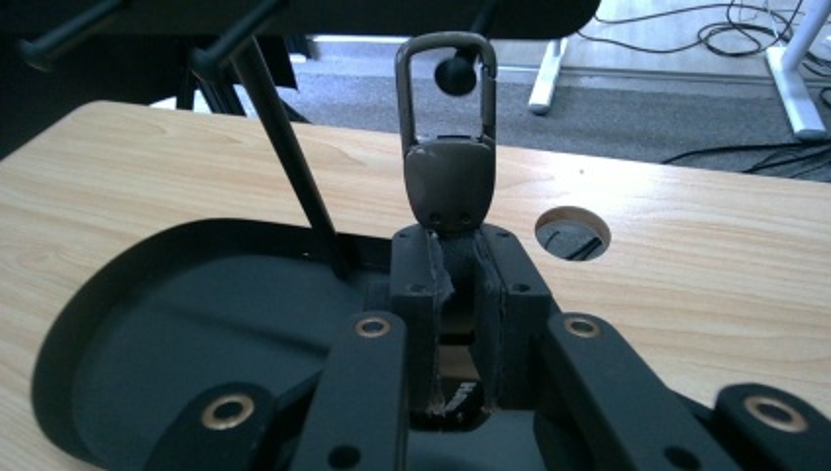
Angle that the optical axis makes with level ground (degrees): 49°
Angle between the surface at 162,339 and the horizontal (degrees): 1°
